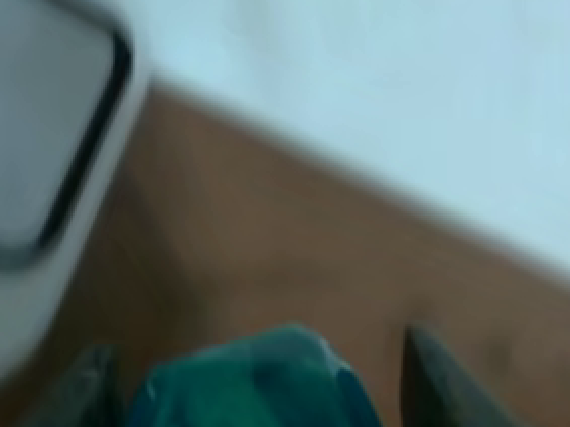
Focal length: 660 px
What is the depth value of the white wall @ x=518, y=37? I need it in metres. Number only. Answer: 0.267
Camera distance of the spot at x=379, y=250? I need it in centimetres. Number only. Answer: 39.4
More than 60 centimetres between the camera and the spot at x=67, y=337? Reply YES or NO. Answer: NO
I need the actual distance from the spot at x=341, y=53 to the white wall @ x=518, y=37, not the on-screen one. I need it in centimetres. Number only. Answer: 7.3
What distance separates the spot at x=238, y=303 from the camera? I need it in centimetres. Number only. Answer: 31.6
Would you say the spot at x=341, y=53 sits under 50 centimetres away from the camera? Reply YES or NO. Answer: YES
